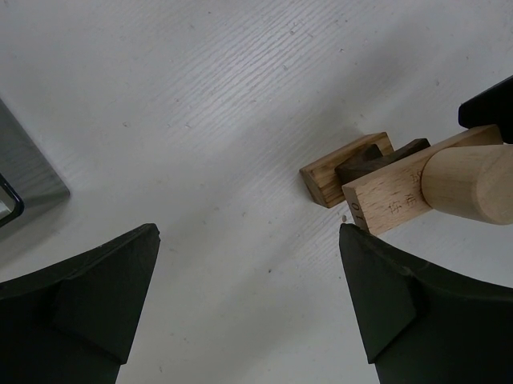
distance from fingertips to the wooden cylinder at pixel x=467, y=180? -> 9.2 centimeters
